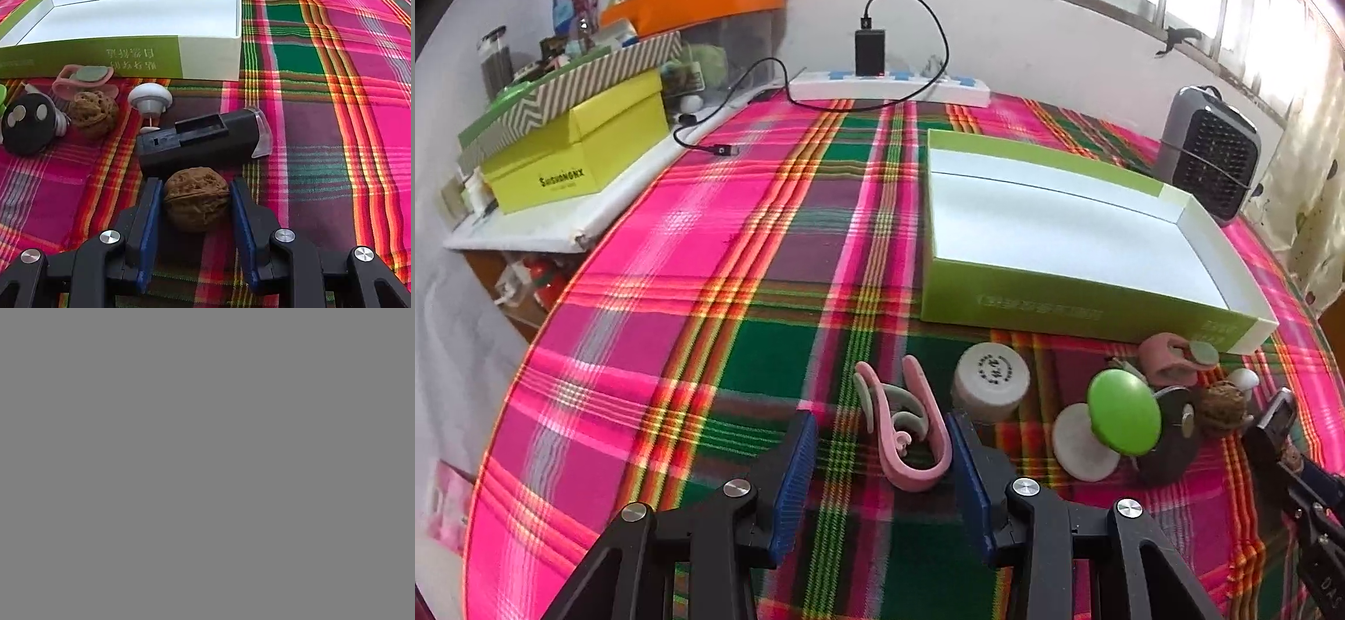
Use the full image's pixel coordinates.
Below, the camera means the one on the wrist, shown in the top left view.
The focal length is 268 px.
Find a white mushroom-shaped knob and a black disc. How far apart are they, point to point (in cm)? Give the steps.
White mushroom-shaped knob: pixel (150, 99), depth ≈ 14.7 cm
Black disc: pixel (28, 123), depth ≈ 14.6 cm
Offset in the image plane ≈ 8.1 cm
Depth offset = 14.7 - 14.6 = 0.1 cm
Straight-line distance = √(offset in the image plane² + depth offset²) = √(8.1² + 0.1²) = 8.1 cm
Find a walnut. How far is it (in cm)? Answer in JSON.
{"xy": [92, 112], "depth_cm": 13.8}
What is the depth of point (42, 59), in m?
0.18
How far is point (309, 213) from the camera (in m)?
0.12
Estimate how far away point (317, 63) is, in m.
0.19
